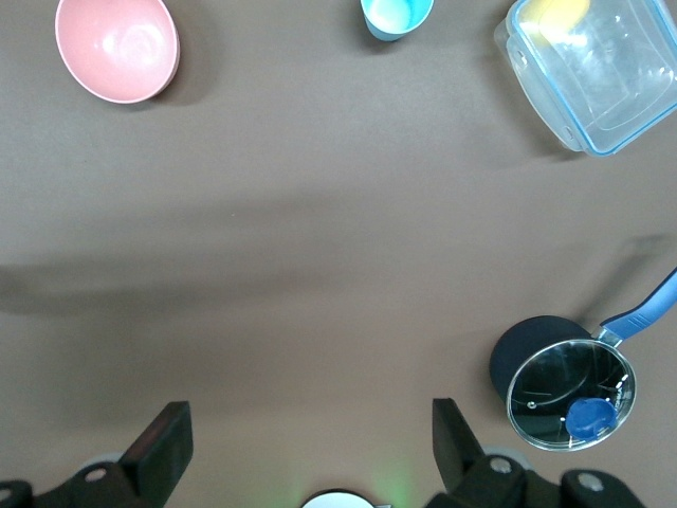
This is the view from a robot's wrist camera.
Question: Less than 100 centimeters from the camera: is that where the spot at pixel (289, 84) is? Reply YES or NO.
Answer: YES

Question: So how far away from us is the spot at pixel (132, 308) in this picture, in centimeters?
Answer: 60.0 centimeters

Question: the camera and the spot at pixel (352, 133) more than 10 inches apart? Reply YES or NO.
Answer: YES

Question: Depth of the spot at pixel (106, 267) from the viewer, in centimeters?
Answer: 58.3 centimeters

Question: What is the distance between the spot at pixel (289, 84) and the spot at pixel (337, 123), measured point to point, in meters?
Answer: 0.078 meters

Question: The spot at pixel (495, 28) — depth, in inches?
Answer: 19.5 inches

